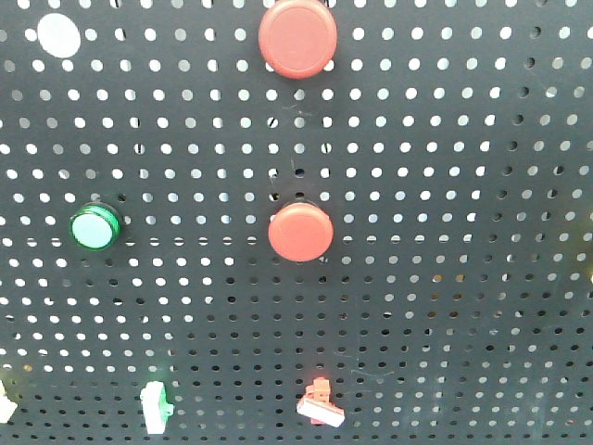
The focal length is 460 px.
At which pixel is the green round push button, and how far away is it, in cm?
(94, 226), 28.0 cm
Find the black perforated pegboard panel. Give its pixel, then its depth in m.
(202, 239), 0.298 m
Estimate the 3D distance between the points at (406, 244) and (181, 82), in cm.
17.1
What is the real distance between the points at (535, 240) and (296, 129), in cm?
17.7
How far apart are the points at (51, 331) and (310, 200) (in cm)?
21.4
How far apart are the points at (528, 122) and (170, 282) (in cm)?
24.8
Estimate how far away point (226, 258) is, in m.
0.30
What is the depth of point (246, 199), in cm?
28.7
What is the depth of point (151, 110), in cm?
26.1
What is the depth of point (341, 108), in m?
0.26
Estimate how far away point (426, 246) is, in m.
0.30
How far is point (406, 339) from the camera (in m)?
0.34
